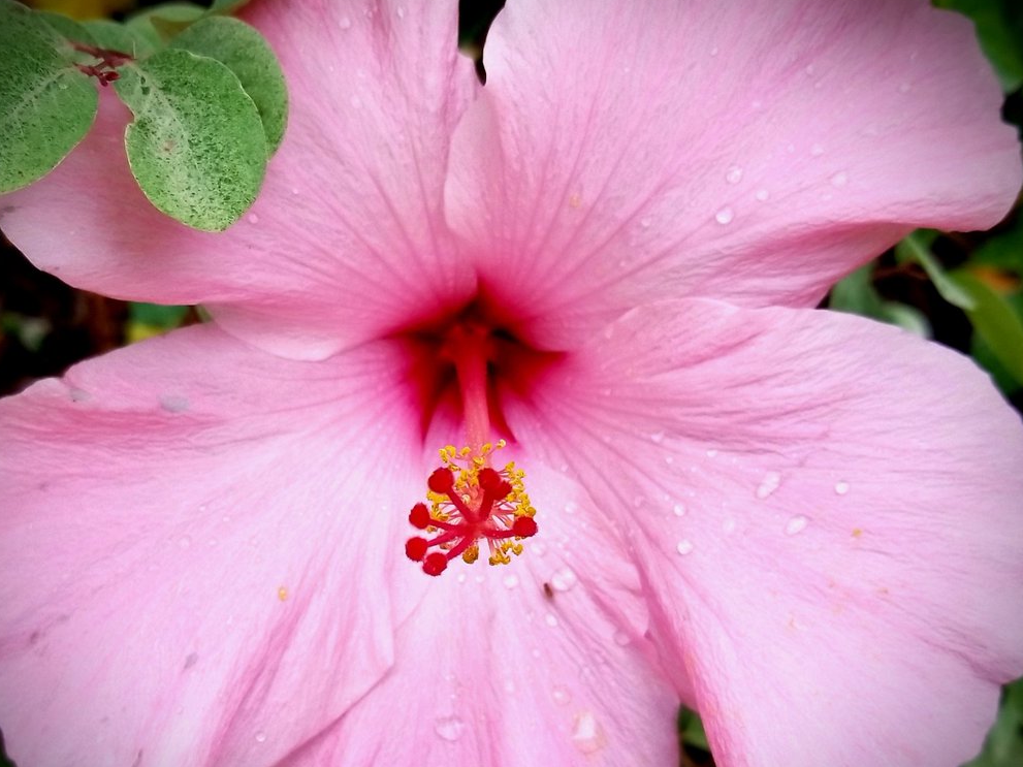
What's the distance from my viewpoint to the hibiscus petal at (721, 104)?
6.3 inches
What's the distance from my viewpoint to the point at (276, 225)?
6.6 inches
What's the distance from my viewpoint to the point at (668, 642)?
7.0 inches
